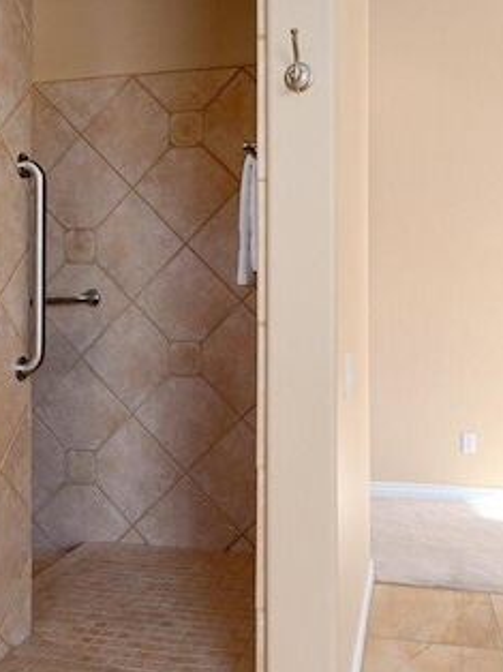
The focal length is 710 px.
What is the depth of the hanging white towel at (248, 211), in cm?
193.8
